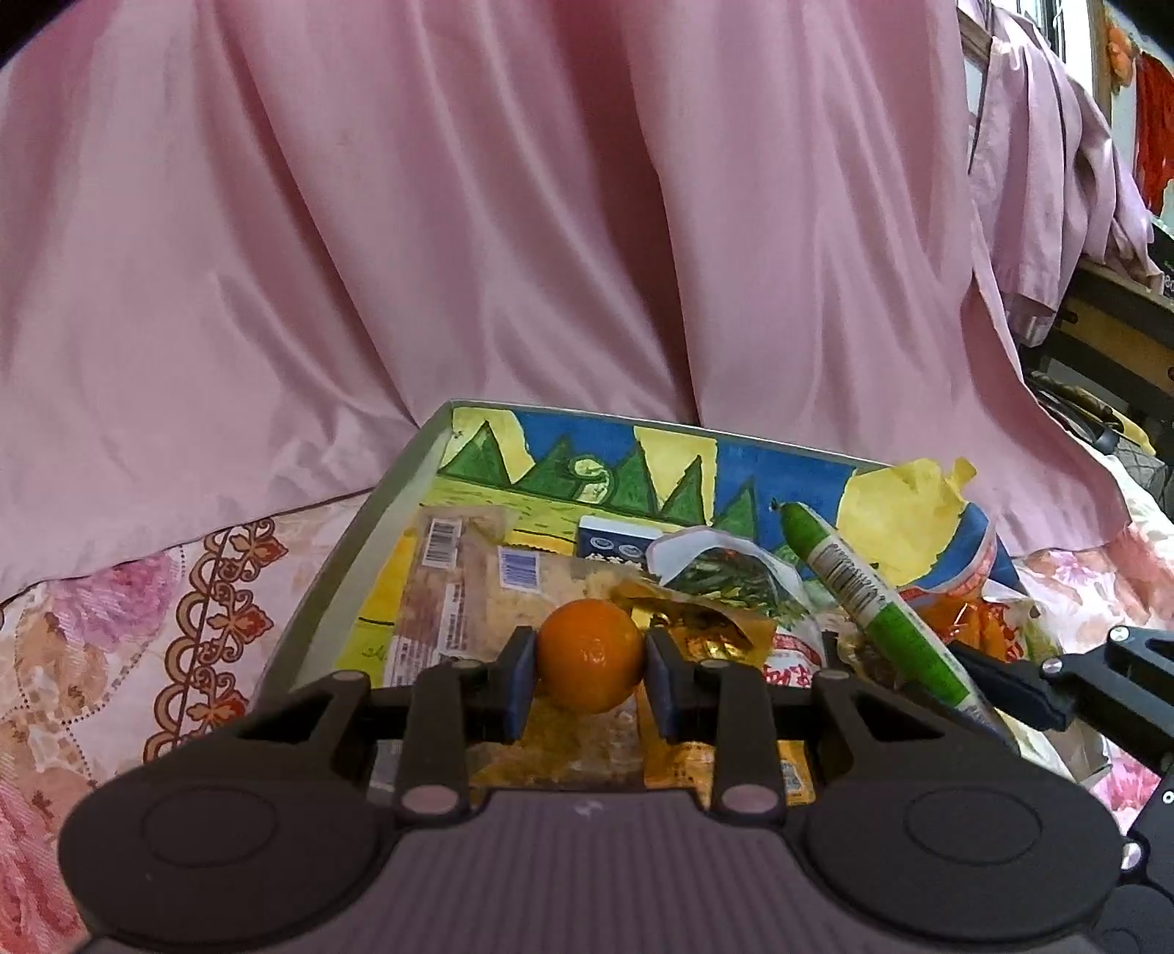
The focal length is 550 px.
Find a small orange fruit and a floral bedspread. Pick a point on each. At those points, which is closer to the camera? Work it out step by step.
Small orange fruit: at (588, 643), depth ≈ 13.7 cm
Floral bedspread: at (132, 634), depth ≈ 18.0 cm
Compare the depths: 13.7 < 18.0
Closer to the camera: small orange fruit
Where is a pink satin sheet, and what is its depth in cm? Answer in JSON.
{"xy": [283, 227], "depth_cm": 28.0}
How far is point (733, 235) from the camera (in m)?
0.325
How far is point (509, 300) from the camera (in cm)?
35.9
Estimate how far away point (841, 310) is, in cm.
37.4
